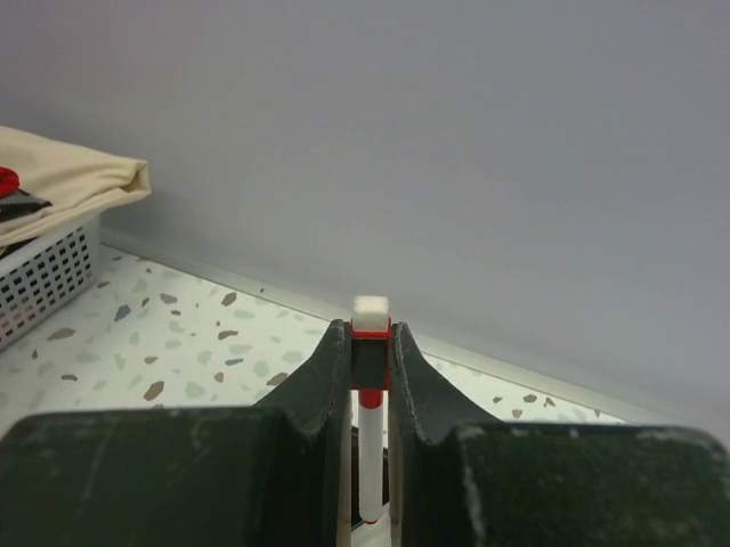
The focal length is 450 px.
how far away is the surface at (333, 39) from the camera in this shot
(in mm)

About 314 mm

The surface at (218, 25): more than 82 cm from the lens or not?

No

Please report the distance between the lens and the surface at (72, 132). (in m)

About 0.462 m

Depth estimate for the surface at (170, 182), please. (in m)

About 0.463 m

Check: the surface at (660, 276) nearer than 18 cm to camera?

No

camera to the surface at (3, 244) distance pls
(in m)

About 0.330 m

